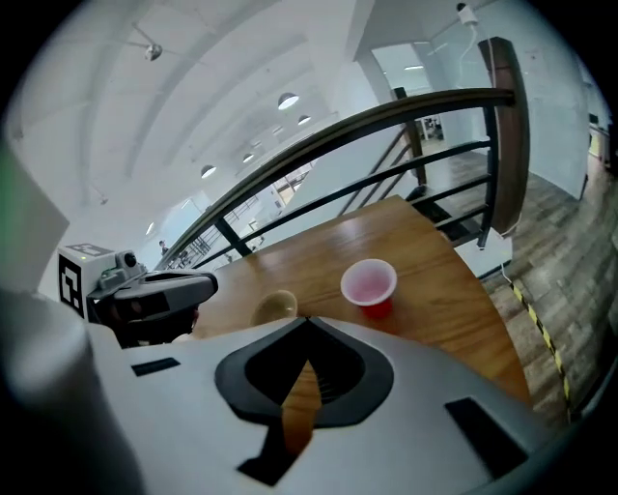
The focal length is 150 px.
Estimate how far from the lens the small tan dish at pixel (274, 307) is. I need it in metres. 0.318 m
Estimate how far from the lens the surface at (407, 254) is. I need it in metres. 0.269 m
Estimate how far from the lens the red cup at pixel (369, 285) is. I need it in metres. 0.219 m
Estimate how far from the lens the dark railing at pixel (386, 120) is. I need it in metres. 0.363 m
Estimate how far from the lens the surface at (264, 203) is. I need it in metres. 6.323 m
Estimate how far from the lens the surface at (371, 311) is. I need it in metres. 0.197 m
